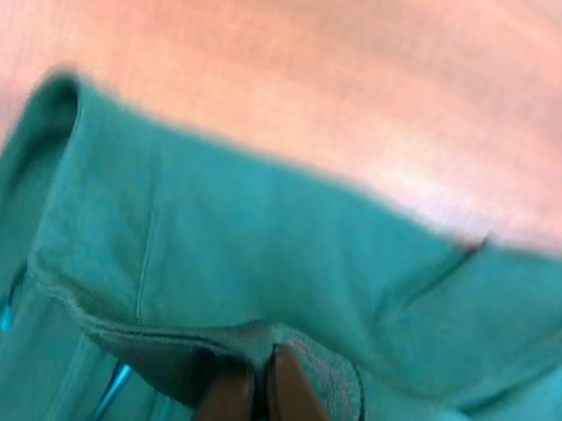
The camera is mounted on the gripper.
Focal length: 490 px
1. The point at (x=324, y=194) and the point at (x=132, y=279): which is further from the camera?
The point at (x=324, y=194)
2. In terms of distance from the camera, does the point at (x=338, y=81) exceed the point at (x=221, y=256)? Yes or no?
Yes
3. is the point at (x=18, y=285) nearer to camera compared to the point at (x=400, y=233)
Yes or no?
Yes
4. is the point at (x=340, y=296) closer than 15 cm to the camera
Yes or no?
No
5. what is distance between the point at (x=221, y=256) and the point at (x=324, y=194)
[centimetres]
Approx. 7.2 cm
